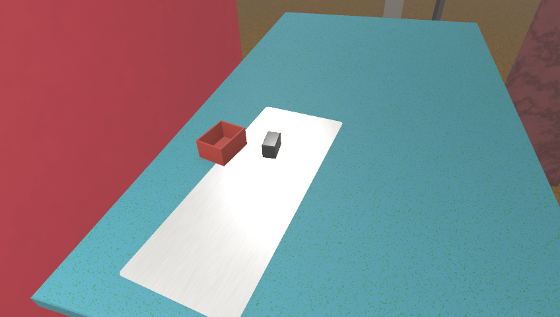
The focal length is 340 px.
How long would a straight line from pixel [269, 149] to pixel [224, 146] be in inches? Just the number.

4

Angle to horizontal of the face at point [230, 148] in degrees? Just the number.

90

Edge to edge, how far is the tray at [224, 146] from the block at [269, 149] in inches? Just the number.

2

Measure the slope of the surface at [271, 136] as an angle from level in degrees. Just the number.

0

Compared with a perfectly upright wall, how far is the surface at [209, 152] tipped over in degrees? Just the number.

0

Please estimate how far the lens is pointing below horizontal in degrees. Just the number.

40

